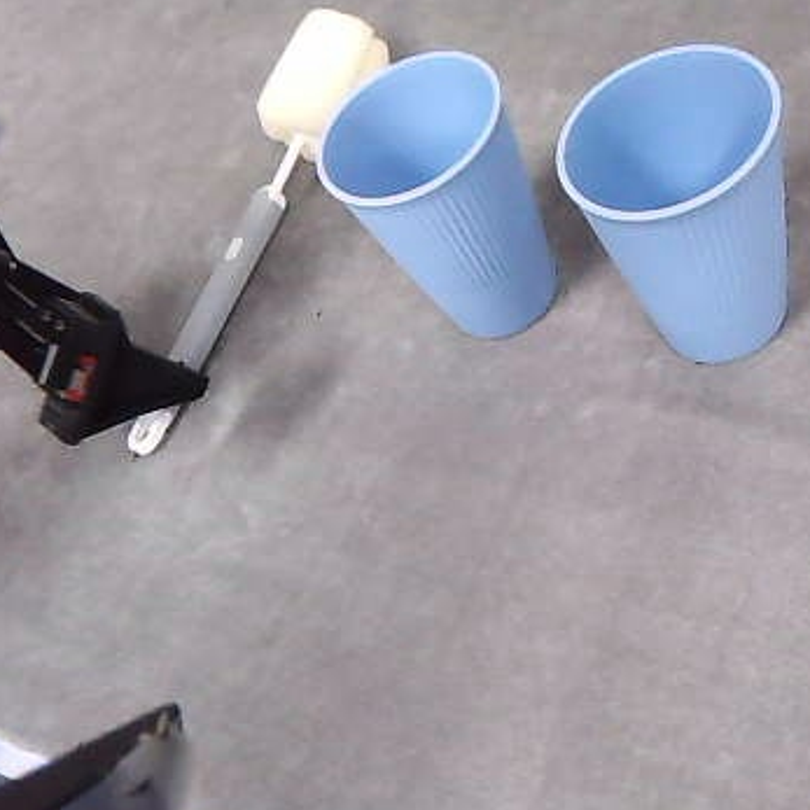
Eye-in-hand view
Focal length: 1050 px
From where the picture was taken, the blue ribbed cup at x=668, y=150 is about forty-three centimetres away.
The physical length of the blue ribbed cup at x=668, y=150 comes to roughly twelve centimetres.
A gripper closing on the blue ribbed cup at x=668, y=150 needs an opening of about seven centimetres.
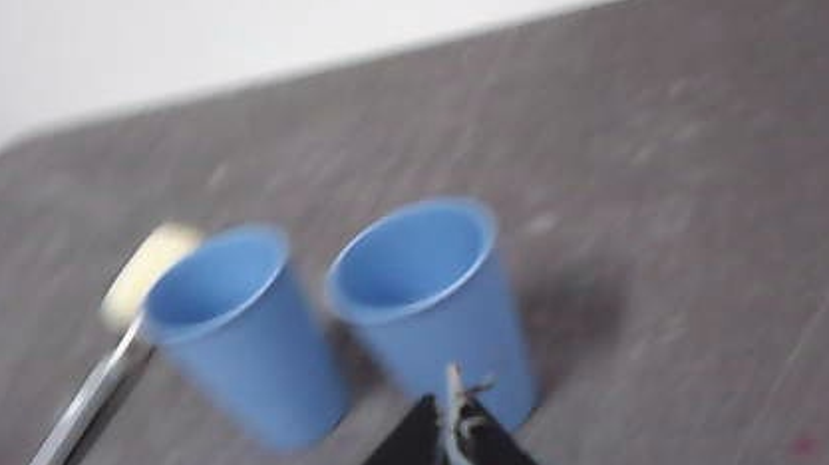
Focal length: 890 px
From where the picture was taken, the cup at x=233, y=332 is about forty-three centimetres away.
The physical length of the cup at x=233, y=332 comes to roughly twelve centimetres.
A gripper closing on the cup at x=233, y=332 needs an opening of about seven centimetres.
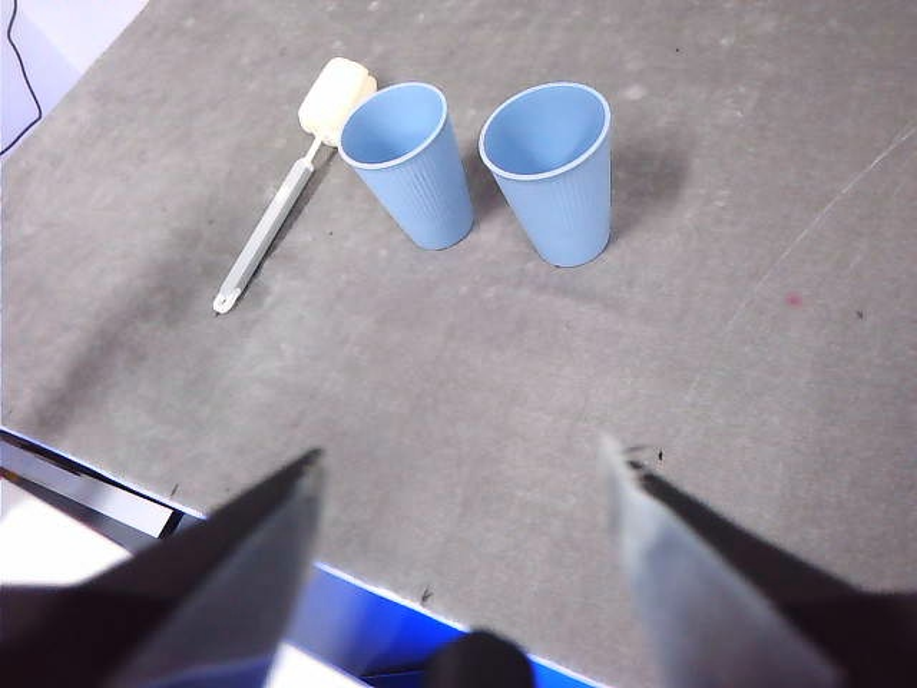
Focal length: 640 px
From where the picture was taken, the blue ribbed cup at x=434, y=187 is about forty-six centimetres away.
